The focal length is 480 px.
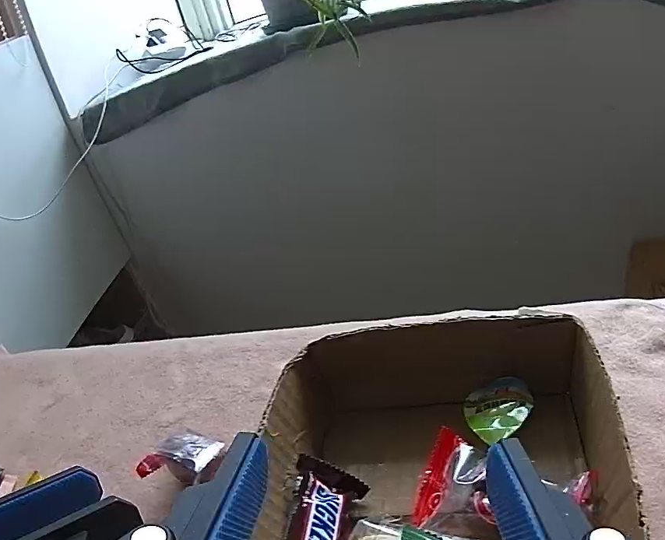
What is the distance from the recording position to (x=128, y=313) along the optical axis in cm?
97.3

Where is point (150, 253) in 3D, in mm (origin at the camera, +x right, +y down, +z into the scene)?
(-368, -40, 927)

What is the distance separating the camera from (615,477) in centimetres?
16.7

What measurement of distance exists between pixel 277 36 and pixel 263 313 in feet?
1.758

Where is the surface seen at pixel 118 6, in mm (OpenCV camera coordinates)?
(-497, -615, 907)

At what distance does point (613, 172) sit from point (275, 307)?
2.206 ft

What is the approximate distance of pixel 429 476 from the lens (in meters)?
0.215

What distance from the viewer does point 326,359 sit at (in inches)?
10.97

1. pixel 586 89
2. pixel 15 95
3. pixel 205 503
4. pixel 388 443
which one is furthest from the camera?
pixel 15 95

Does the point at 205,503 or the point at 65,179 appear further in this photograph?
the point at 65,179

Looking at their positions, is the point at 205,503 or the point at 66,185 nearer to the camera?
the point at 205,503

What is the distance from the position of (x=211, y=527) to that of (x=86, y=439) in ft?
1.129

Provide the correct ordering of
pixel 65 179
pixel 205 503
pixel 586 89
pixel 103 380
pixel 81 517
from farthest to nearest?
pixel 65 179
pixel 586 89
pixel 103 380
pixel 81 517
pixel 205 503

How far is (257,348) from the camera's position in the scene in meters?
0.383

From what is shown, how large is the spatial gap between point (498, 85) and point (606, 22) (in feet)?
0.640

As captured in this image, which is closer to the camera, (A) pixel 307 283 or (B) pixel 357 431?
(B) pixel 357 431

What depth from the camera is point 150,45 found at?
998mm

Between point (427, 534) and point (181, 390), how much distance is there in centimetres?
25.6

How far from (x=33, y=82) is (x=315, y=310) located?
2.321 feet

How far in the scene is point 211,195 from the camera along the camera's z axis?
82.2 centimetres

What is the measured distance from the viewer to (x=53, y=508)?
139 mm

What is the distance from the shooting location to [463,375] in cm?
26.7

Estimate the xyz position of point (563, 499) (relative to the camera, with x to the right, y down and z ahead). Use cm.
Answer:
(4.6, 4.5, 7.9)
